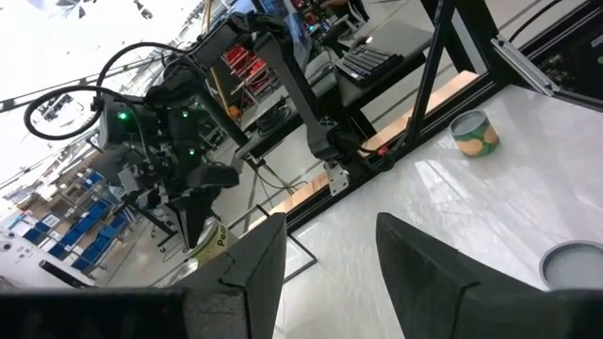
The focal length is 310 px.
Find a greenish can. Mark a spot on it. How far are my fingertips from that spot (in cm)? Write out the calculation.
Where the fingertips would meet: at (332, 225), depth ≈ 11.0 cm
Greenish can: at (472, 130), depth ≈ 50.7 cm
Ahead = object depth - fingertip depth = 50.7 - 11.0 = 39.7 cm
Right of the fingertips ≈ 27.1 cm
Down from the fingertips ≈ -8.9 cm
Distance = √(ahead² + right² + down²) = √(39.7² + 27.1² + (-8.9)²) = 48.9 cm
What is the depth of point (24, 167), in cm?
432.3
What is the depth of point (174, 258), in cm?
381.8
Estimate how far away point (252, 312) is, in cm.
6.2
